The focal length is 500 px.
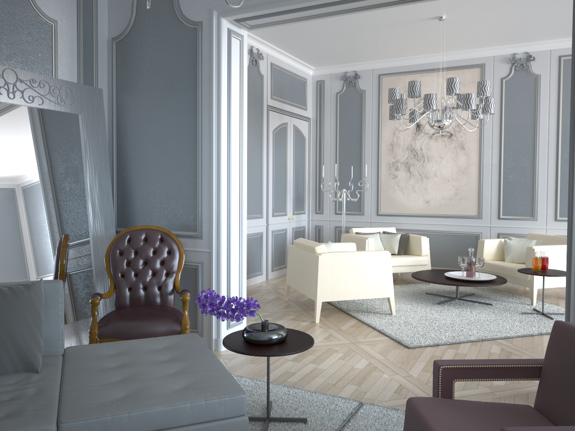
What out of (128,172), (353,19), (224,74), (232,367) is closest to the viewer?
(232,367)

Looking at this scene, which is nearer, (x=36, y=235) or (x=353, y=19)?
(x=36, y=235)

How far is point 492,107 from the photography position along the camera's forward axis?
4.56 metres

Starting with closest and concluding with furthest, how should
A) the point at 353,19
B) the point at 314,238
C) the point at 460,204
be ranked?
the point at 353,19
the point at 460,204
the point at 314,238

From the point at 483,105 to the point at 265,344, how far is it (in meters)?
3.44

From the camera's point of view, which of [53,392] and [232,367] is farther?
[232,367]

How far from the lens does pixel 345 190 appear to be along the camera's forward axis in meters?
6.18

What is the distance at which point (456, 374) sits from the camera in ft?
5.69

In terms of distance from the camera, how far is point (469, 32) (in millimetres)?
5258

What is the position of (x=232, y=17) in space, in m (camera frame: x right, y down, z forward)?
(-0.36, -1.23, 3.22)

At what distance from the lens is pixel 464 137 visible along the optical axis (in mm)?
6013

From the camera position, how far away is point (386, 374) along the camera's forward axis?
9.52 ft

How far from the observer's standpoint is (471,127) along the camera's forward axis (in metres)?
5.97

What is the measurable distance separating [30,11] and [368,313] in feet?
11.0

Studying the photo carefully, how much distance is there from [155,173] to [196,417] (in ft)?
7.14

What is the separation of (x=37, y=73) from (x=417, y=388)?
298 cm

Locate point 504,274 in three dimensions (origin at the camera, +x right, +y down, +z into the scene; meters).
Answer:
(2.17, 0.67, 4.97)

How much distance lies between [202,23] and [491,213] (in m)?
4.16

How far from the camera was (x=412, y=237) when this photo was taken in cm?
578

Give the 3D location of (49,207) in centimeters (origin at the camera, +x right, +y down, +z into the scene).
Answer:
(-150, 0, 312)

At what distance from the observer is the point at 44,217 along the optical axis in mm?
3089

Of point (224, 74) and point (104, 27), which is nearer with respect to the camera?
point (224, 74)

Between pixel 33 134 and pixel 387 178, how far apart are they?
4430 mm
